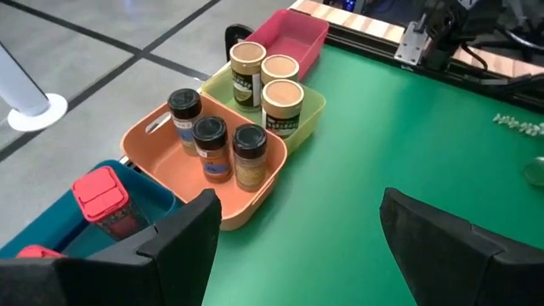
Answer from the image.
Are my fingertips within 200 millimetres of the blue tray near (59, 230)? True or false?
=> false
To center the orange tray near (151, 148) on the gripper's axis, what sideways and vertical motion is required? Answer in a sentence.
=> Aligning the claw with the orange tray near (151, 148) in the end effector's frame takes 200 millimetres to the left and 78 millimetres down.
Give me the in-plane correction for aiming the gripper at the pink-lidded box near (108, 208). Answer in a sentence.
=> Go 198 millimetres to the left and 106 millimetres down.
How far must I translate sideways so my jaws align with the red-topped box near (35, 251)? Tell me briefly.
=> Should be 255 millimetres to the left.
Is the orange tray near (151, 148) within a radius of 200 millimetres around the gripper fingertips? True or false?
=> false
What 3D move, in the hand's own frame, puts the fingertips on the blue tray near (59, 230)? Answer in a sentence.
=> Measured from the fingertips in the gripper's frame, the blue tray near (59, 230) lies 280 millimetres to the left, 149 millimetres down and 191 millimetres forward.
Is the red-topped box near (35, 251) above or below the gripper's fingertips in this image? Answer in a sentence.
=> The red-topped box near (35, 251) appears below the gripper's fingertips in the image.
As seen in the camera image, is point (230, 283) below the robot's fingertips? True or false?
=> True.
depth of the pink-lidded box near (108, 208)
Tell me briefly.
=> Roughly 308 millimetres.
